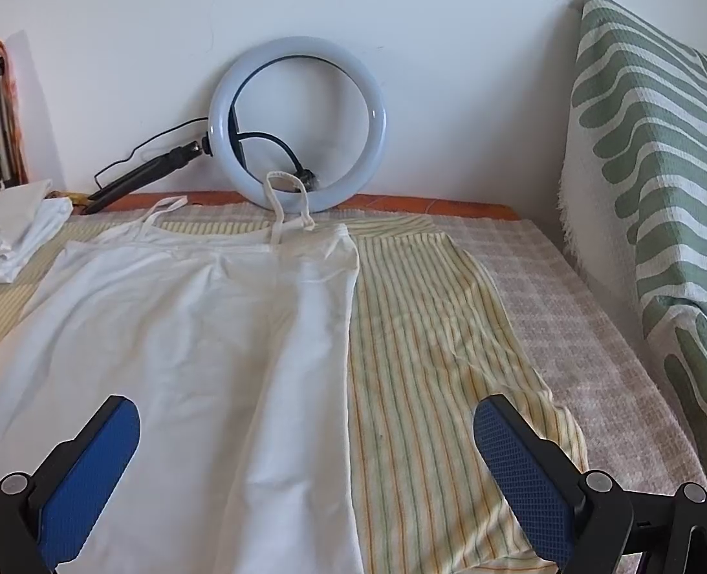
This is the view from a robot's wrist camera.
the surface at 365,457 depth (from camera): 9.2 inches.
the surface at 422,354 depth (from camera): 12.5 inches.
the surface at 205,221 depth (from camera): 19.6 inches.
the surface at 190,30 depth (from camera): 17.7 inches.
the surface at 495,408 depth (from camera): 3.8 inches.
